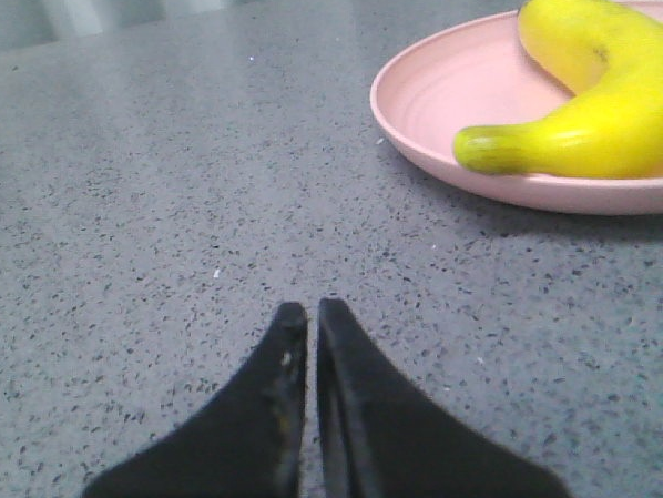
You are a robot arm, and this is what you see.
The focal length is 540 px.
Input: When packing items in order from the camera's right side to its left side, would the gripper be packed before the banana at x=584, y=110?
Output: no
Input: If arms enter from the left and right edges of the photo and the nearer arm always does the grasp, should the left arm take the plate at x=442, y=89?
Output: no
